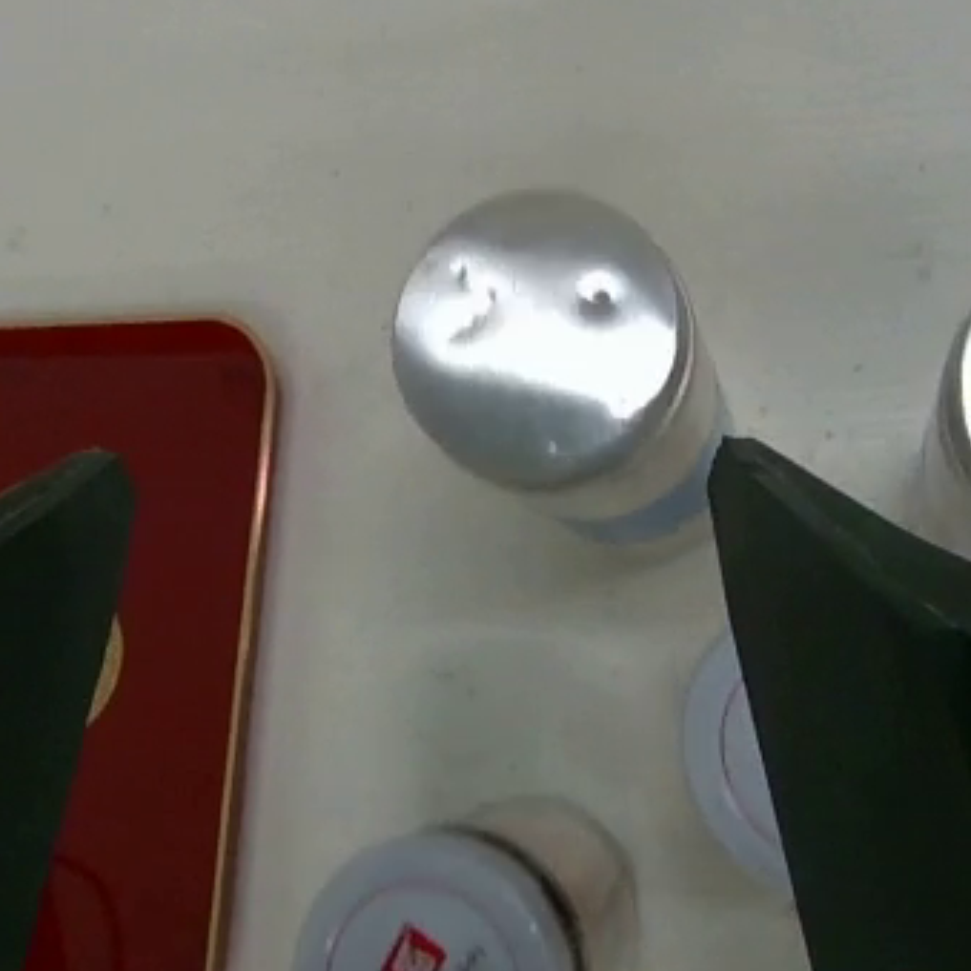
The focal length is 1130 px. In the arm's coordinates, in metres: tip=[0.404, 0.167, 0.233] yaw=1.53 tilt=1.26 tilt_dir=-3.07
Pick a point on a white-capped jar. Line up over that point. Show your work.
White-capped jar: at (502, 903)
Where the gripper would land: (671, 629)
Offset right in the image ≈ -0.025 m
Offset up in the image ≈ -0.064 m
Image right, in the arm's axes = (cos(yaw), sin(yaw)) = (cos(1.53), sin(1.53)) = (0.041, 0.999)
Image up, in the arm's axes = (-sin(yaw), cos(yaw)) = (-0.999, 0.041)
Move = offset right · image right + offset up · image up = -0.025 · (0.041, 0.999) + (-0.064) · (-0.999, 0.041) = (0.063, -0.028) m
Goal = tip + move = (0.404, 0.167) + (0.063, -0.028) = (0.467, 0.139) m
Length of the move = √(0.063² + (-0.028)²) = 0.069 m
Already lined up (within 0.02 m)? 0.069 ≥ 0.02, so no
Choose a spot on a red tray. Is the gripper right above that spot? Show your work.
Red tray: at (173, 393)
Where the gripper would land: (671, 629)
Offset right in the image ≈ -0.173 m
Offset up in the image ≈ 0.090 m
Image right, in the arm's axes = (cos(yaw), sin(yaw)) = (cos(1.53), sin(1.53)) = (0.041, 0.999)
Image up, in the arm's axes = (-sin(yaw), cos(yaw)) = (-0.999, 0.041)
Move = offset right · image right + offset up · image up = -0.173 · (0.041, 0.999) + 0.090 · (-0.999, 0.041) = (-0.097, -0.169) m
Goal = tip + move = (0.404, 0.167) + (-0.097, -0.169) = (0.307, -0.002) m
Length of the move = √((-0.097)² + (-0.169)²) = 0.195 m
Lined up (within 0.02 m)? 0.195 ≥ 0.02, so no
